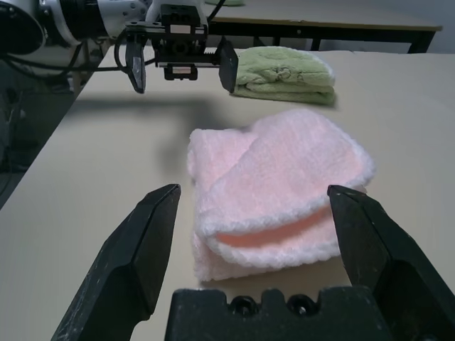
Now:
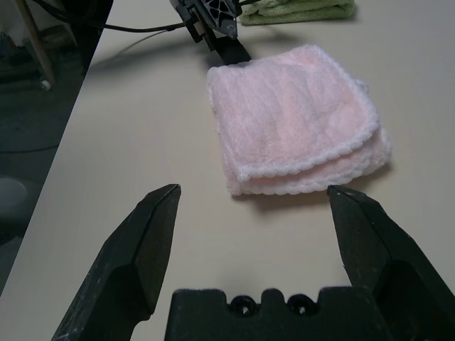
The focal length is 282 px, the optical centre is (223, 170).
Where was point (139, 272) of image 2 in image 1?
on the gripper
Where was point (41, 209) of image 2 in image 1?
out of view
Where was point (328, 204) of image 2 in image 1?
hidden
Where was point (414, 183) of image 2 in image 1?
hidden
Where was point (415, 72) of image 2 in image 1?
[389, 165]
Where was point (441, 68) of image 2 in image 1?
[412, 165]
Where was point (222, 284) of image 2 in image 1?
out of view
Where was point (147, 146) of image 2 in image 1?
[111, 209]
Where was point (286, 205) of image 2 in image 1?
hidden
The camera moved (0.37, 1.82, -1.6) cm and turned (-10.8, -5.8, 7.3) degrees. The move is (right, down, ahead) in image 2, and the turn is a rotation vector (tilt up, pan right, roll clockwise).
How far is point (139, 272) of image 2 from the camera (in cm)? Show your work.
In image 1: it moves with the camera, so can't triangulate
Depth by eye ≈ 8.0 cm
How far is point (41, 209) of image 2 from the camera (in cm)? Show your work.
In image 1: out of view, so can't triangulate
Depth by eye ≈ 20.5 cm
